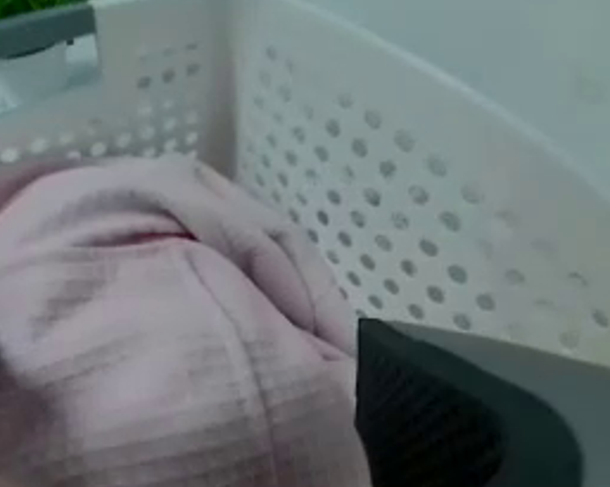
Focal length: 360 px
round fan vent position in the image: not in frame
